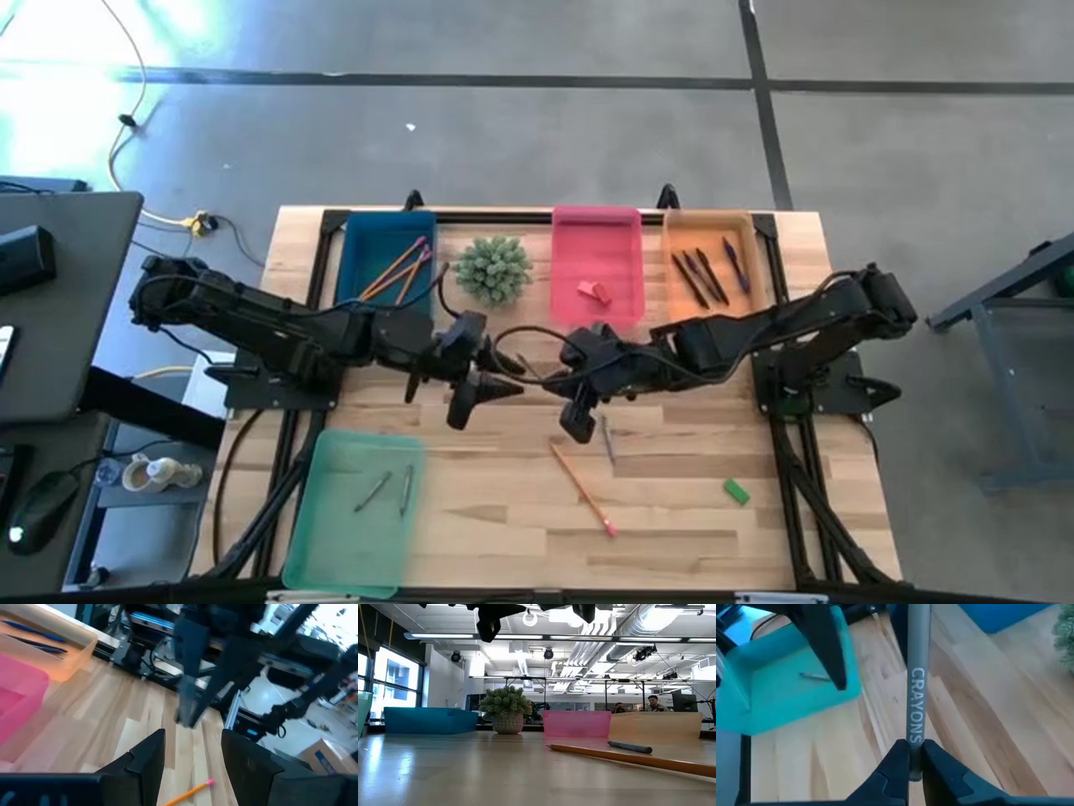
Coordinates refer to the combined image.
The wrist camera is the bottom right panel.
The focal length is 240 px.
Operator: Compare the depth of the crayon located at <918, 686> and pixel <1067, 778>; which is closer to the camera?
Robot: The crayon located at <918, 686>.
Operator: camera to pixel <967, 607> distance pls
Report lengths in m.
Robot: Roughly 0.441 m.
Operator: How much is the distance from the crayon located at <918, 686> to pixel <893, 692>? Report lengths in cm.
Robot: Roughly 31.6 cm.
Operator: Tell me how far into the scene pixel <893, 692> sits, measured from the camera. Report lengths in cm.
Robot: Roughly 41.2 cm.
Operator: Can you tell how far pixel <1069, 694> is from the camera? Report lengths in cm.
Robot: Roughly 33.3 cm.
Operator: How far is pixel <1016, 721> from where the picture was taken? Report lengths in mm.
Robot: Roughly 333 mm.
